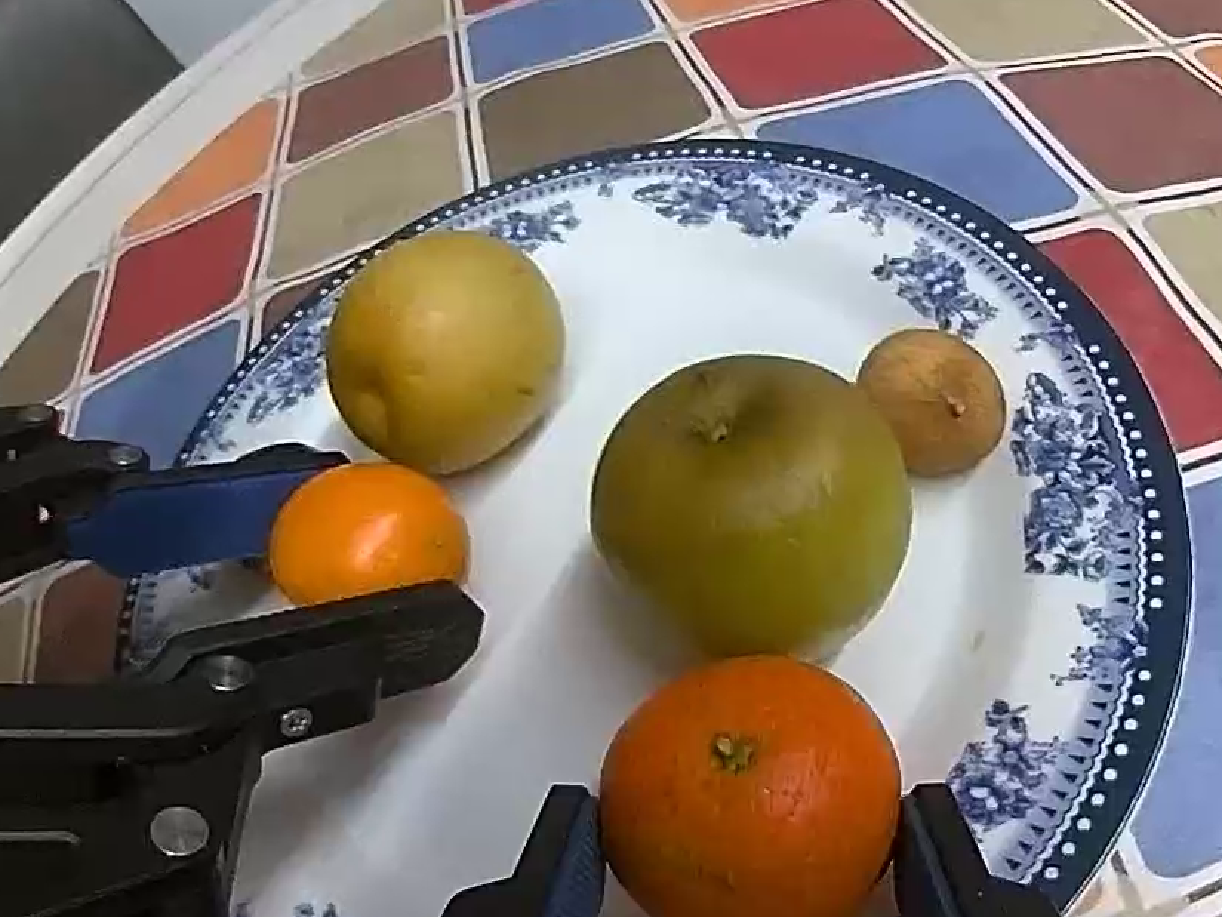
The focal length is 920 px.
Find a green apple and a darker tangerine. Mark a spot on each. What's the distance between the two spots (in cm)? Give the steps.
Green apple: at (751, 508), depth: about 12.3 cm
Darker tangerine: at (751, 805), depth: about 11.0 cm
Difference across the image: about 3.7 cm
Depth difference = 12.3 - 11.0 = 1.3 cm
Total distance = sqrt(difference across the image^2 + depth difference^2) = sqrt(3.7^2 + 1.3^2) = 3.9 cm
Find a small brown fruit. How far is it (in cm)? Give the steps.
Pixel: (932, 400)
Edge pixels: (899, 331), (979, 466)
Span in the image = sqrt((979 - 899)^2 + (466 - 331)^2) = 157 px
Actual span: about 2.8 cm
Depth = focal length * actual span / span in the image = 920 * 2.8 / 157 = 16.4 cm
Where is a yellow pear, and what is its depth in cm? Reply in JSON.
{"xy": [443, 348], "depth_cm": 15.6}
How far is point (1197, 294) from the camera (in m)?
0.19
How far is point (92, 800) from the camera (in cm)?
8.5
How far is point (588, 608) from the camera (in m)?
0.17
